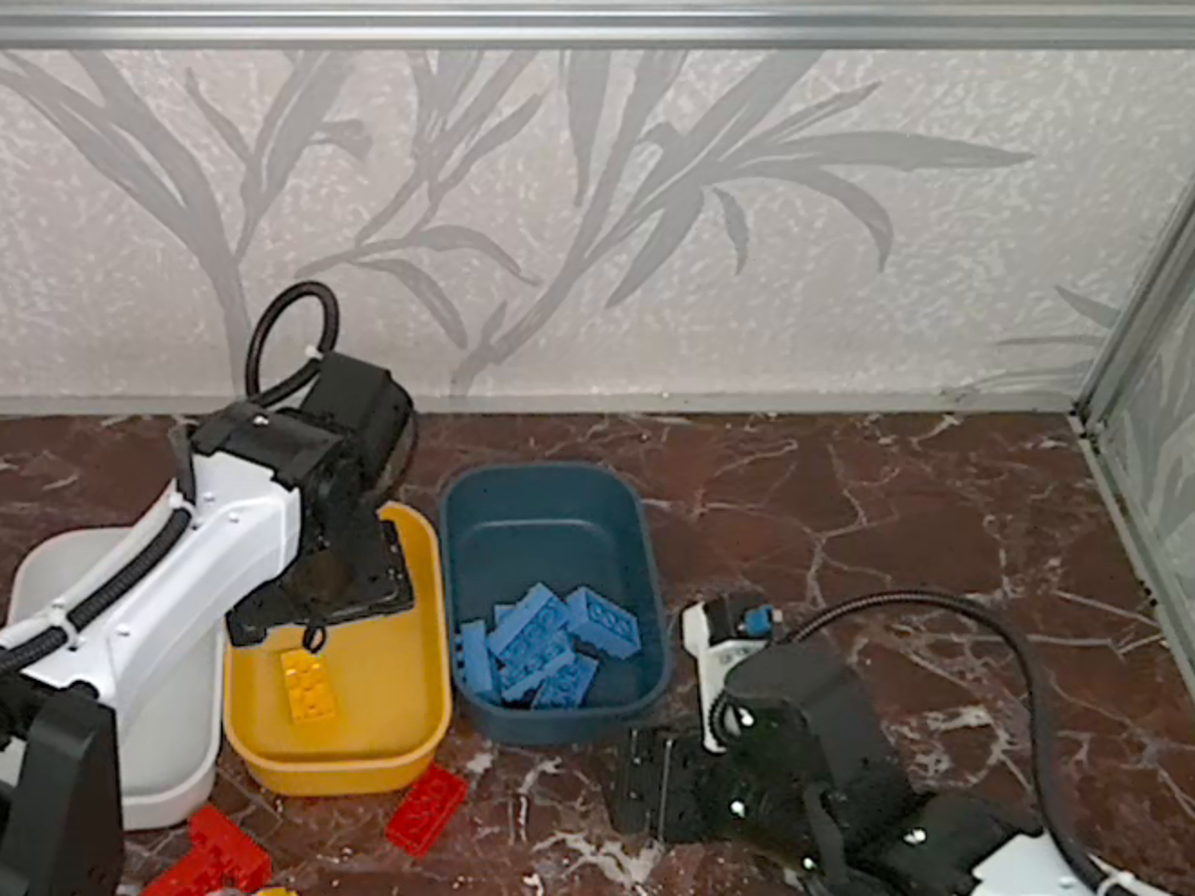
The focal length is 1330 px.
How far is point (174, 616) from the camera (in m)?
0.601
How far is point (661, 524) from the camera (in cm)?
115.1
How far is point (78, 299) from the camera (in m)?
1.178
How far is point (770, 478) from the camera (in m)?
1.183
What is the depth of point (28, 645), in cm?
54.8
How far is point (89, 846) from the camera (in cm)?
54.6
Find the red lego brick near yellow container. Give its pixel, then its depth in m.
(439, 793), 0.961 m
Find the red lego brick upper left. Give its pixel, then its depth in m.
(221, 857), 0.919 m
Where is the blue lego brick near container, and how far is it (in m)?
(587, 614), 1.016 m
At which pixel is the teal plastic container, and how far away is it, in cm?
(511, 529), 113.2 cm
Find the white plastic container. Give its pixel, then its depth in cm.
(165, 784), 91.8 cm
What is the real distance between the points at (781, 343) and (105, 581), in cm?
80.9
